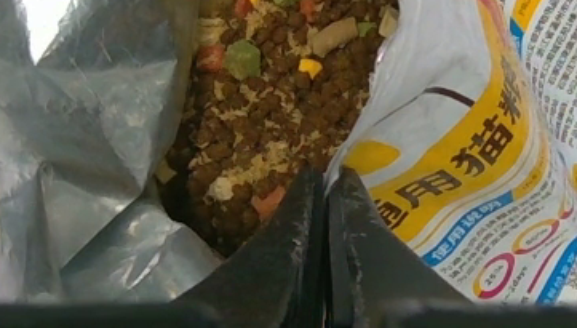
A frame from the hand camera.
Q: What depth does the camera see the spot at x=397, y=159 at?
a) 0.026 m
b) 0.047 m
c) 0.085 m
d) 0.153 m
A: d)
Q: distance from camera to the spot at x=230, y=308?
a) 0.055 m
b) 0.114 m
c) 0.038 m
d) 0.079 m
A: d)
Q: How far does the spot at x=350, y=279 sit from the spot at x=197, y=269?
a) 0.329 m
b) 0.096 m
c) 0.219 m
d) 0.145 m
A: d)
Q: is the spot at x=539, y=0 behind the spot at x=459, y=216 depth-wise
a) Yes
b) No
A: a)
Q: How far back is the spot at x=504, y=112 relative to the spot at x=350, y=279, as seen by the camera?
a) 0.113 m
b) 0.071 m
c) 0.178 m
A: b)
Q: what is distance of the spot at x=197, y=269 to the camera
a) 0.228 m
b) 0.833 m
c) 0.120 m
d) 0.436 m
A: a)
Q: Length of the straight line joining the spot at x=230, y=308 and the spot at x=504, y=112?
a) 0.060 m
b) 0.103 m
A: b)
